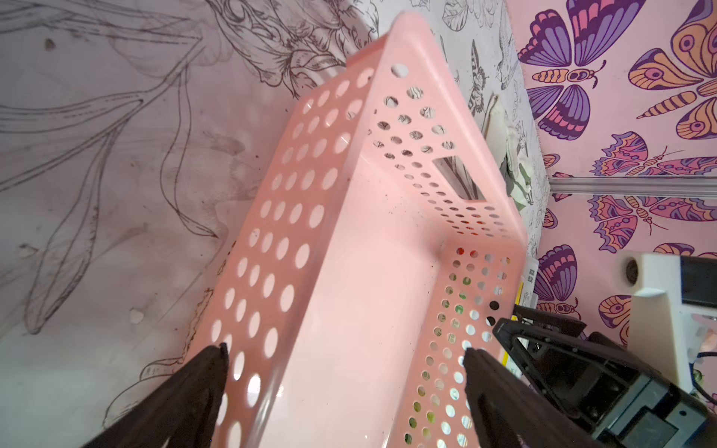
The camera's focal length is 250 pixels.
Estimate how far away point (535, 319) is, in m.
0.234
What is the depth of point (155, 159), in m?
0.113
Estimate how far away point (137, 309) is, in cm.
11.4
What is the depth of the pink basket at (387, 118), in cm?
15.4
